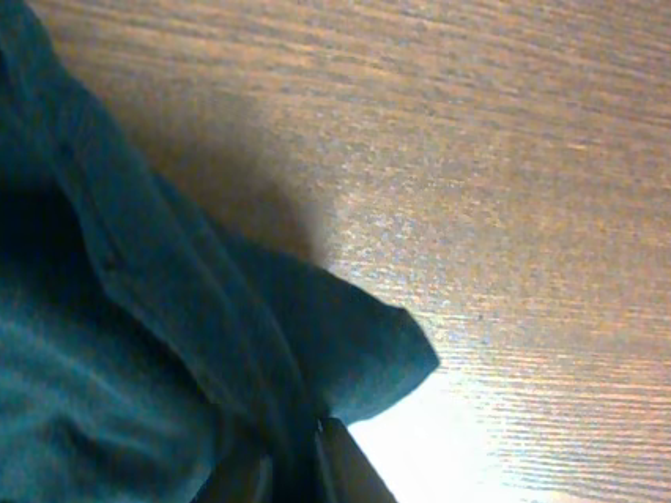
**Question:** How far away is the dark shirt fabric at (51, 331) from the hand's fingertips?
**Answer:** approximately 9.3cm

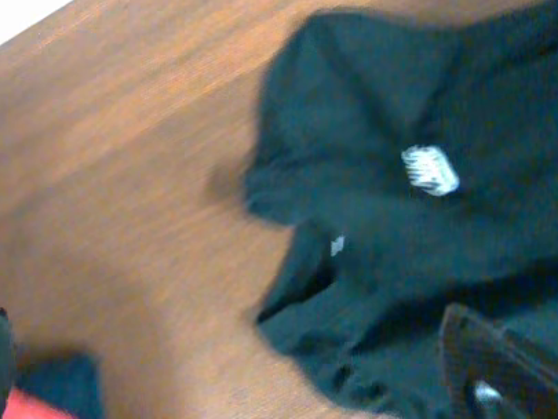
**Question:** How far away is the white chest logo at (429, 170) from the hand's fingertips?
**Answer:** approximately 26.2cm

